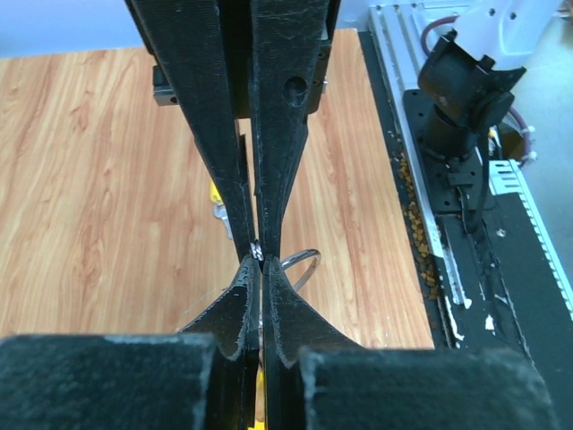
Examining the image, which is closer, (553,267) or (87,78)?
(553,267)

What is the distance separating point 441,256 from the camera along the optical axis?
1.423 feet

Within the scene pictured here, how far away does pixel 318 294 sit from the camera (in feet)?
1.35

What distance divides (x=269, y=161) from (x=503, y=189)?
1.420 ft

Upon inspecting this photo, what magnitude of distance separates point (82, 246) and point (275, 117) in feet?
1.33

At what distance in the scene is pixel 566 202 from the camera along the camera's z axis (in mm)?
464

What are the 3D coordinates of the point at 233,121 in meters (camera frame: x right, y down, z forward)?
(-0.017, -0.030, 0.125)

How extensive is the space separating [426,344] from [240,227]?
31.1 centimetres

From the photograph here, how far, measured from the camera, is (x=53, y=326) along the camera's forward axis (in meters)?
0.40

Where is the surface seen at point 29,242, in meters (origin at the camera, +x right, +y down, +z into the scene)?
(-0.312, 0.033, 0.450)

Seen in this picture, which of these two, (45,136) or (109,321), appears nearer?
(109,321)

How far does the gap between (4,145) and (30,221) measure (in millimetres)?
151

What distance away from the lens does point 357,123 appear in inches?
21.07

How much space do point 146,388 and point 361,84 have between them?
0.59 metres

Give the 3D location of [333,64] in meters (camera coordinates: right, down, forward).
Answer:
(0.071, -0.231, 0.599)

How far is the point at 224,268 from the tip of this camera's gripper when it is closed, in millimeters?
290

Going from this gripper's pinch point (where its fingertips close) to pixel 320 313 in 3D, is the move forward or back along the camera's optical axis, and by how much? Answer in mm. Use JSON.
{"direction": "forward", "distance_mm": 254}

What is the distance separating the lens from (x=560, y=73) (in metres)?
0.57

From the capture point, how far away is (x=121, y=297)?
414 millimetres

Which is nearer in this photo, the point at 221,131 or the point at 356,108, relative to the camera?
the point at 221,131

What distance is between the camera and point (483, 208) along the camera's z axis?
17.61 inches

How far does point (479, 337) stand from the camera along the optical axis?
389 mm

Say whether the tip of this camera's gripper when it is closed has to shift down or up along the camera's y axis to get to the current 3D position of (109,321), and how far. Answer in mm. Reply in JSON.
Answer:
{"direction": "down", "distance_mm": 95}

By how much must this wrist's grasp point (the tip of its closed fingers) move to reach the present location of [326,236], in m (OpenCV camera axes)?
(0.054, 0.006, 0.298)

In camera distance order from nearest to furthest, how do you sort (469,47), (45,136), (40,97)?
(469,47)
(45,136)
(40,97)

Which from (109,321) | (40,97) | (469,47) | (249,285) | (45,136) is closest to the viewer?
(249,285)

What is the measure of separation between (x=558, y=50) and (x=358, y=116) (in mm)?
329
